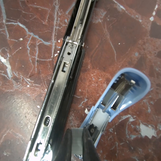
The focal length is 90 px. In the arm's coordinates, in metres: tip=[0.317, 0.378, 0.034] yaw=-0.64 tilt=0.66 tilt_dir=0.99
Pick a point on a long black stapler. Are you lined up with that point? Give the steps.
Long black stapler: at (59, 86)
Going straight down, the gripper lands at: (74, 132)
Offset right in the picture ≈ -0.016 m
Offset up in the picture ≈ 0.045 m
Picture right, in the arm's axes = (cos(yaw), sin(yaw)) = (cos(-0.64), sin(-0.64)) = (0.802, -0.597)
Picture up, in the arm's axes = (-sin(yaw), cos(yaw)) = (0.597, 0.802)
Move = offset right × picture right + offset up × picture up = -0.016 × (0.802, -0.597) + 0.045 × (0.597, 0.802) = (0.014, 0.046) m
Target = tip + move = (0.317, 0.378) + (0.014, 0.046) = (0.331, 0.424) m
Distance to move = √(0.014² + 0.046²) = 0.048 m
Lined up (within 0.02 m)? 0.048 ≥ 0.02, so no
